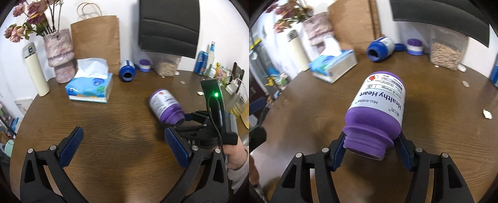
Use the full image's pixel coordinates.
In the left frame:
Teleop here, how wide is the blue bottle near (126, 71) so I can set the jaws, in m? Round it. Answer in JSON.
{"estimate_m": 0.06}
distance from camera to the pink vase near (60, 54), in m? Round it. Answer in JSON.
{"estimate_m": 0.28}
distance camera the seed container near (166, 66)
I need it in m. Round it. Answer in JSON.
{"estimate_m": 0.38}
